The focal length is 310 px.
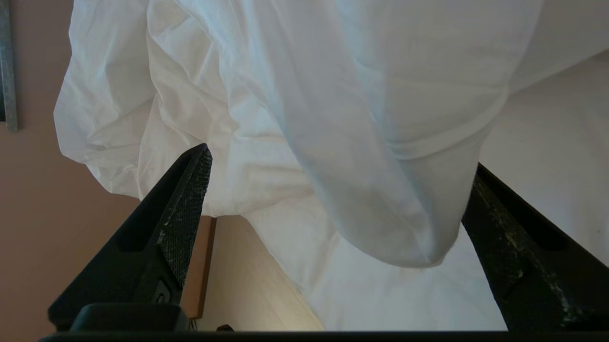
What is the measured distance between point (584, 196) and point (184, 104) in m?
0.414

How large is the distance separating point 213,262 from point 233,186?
2145 mm

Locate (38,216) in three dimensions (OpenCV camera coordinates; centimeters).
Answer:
(-131.3, 22.0, 152.1)

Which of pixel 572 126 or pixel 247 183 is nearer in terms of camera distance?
pixel 572 126

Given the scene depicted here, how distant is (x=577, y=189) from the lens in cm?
14.1

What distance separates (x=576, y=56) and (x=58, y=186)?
6.350 feet

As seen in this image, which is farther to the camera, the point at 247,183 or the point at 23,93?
the point at 23,93

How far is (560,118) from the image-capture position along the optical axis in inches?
5.75

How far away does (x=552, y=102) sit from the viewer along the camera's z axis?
148 mm

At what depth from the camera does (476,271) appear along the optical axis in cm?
17.5

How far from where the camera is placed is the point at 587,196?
5.45 inches

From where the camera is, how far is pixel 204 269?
219.9 centimetres

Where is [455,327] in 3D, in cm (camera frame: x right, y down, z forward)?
(9.1, 9.3, 18.3)

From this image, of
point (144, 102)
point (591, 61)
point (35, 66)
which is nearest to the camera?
point (591, 61)

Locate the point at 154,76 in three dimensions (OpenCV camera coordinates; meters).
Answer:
(-0.210, -0.135, 0.432)

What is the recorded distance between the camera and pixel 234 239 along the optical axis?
1933mm

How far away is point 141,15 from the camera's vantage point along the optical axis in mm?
392

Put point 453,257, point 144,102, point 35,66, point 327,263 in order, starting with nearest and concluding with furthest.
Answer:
1. point 453,257
2. point 327,263
3. point 144,102
4. point 35,66

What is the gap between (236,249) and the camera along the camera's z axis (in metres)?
1.907

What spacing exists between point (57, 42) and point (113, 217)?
899 millimetres

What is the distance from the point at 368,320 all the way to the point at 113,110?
45.5 centimetres

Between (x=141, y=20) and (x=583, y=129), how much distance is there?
0.458 metres

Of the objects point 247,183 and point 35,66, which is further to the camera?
point 35,66
